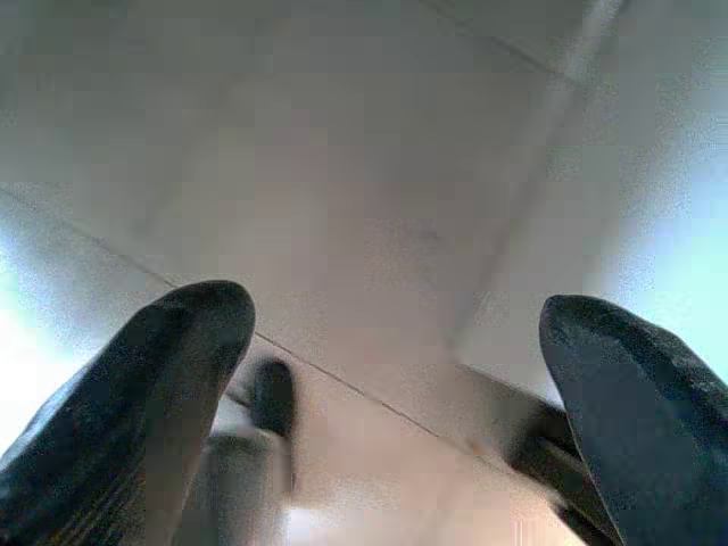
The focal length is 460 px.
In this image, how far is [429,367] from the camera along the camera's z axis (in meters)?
0.663

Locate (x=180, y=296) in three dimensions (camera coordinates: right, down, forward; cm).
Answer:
(-3.1, 0.5, 7.7)

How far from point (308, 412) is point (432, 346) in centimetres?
20.1

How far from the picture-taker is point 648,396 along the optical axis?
2.66 inches

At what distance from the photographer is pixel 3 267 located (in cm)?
67.8

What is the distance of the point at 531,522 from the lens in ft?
2.124

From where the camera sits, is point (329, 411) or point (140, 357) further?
point (329, 411)

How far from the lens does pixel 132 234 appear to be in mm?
690

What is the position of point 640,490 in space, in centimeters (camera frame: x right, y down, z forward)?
(4.2, 3.4, 7.0)

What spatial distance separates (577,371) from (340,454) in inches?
24.44

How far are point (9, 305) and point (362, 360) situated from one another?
0.522 m

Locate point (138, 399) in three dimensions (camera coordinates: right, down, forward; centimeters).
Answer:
(-3.1, 1.8, 6.3)

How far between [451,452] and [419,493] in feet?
0.239

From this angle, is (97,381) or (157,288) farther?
(157,288)

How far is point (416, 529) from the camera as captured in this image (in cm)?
64.7

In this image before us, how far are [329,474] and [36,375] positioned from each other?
1.456 feet

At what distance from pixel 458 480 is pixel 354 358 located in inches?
8.96

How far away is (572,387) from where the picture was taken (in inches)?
3.52

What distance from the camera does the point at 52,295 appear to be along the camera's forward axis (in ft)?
2.199

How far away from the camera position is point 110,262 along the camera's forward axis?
67.8cm

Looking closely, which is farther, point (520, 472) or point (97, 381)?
point (520, 472)
